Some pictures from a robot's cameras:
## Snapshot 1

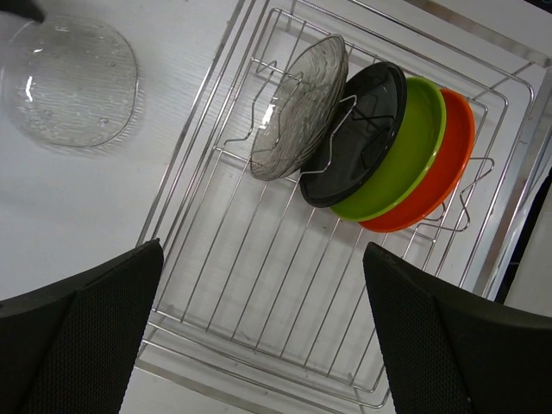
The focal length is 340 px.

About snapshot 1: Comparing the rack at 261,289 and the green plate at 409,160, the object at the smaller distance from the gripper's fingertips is the green plate.
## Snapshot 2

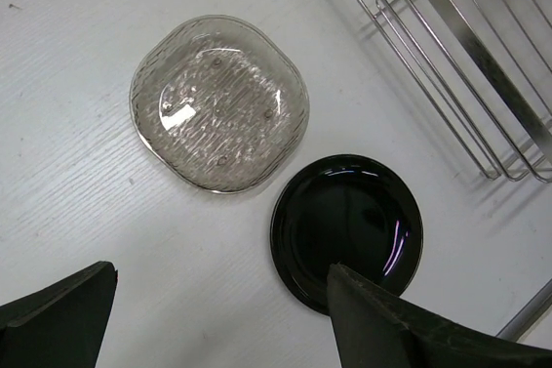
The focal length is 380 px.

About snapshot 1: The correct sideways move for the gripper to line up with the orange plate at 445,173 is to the right.
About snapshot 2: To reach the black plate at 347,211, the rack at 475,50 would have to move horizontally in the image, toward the left.
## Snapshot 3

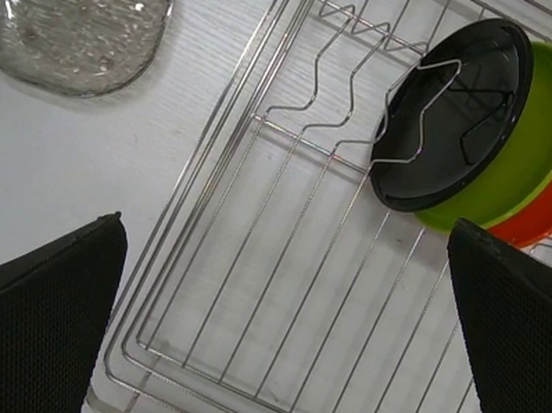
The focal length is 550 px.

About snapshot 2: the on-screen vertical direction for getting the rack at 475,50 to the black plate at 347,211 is down
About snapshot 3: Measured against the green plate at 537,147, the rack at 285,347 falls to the left in the image.
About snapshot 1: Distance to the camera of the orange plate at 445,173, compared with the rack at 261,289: closer.
